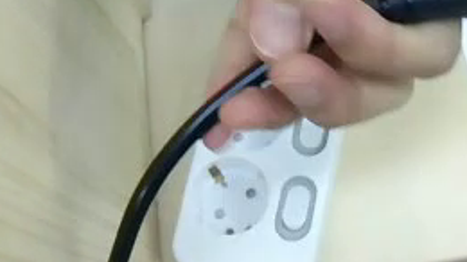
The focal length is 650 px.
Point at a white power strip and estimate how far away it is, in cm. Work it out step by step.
Location: (248, 230)
Endpoints: (185, 187), (324, 214)
Size in the image = √((324 − 185)² + (214 − 187)²) = 142 px
Physical size ≈ 7.2 cm
Depth = focal length × physical size ÷ size in the image = 650 × 7.2 ÷ 142 = 33.0 cm
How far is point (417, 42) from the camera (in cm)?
19.8
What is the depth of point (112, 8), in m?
0.33
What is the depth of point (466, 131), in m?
0.35
